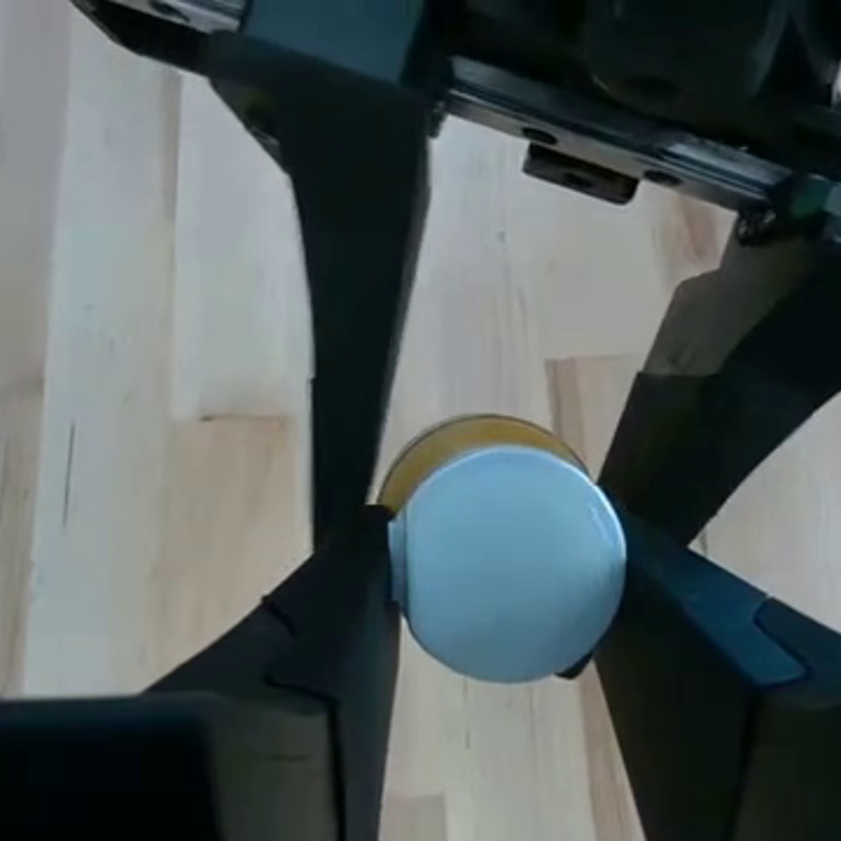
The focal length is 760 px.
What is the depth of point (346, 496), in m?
0.12
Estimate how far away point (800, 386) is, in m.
0.11
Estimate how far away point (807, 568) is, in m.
0.24
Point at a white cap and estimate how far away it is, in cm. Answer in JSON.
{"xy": [510, 540], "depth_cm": 8.6}
